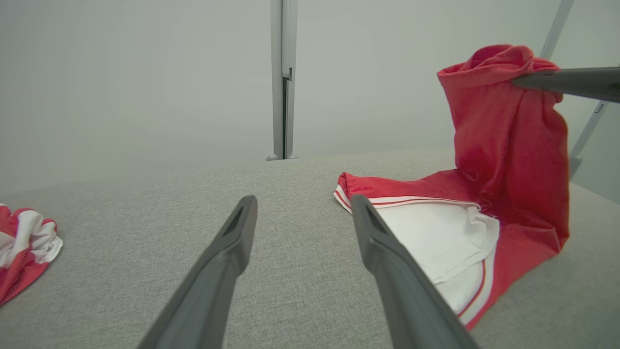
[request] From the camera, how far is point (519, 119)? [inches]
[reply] I'd estimate 9.0 in.
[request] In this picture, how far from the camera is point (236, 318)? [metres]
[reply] The camera is 0.180 m from point (236, 318).
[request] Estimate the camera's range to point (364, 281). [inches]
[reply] Somewhere near 8.4 in.
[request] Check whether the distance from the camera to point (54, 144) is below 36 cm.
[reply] no
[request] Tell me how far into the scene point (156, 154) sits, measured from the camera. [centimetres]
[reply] The camera is 66.3 cm from point (156, 154).
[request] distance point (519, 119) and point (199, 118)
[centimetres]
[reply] My estimate is 67.9 cm.
